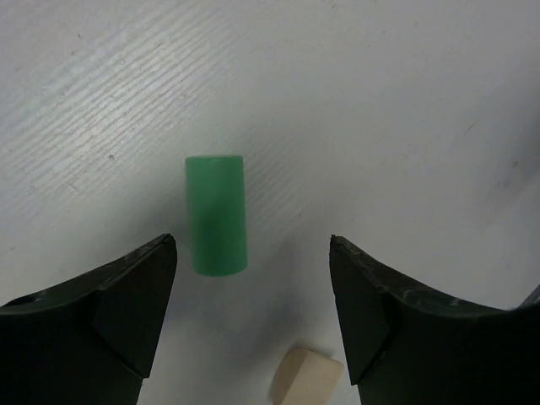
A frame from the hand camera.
(1) If you crop this photo a little at a time from the bottom edge, which of the tan block near 306,377 or the green block near 215,215 gets cut off first?
(1) the tan block
(2) the green block
Solution: (1) the tan block
(2) Would light from a torch held at the green block near 215,215 have to travel left or right across the picture to reach the tan block near 306,377?
(1) left
(2) right
Solution: (2) right
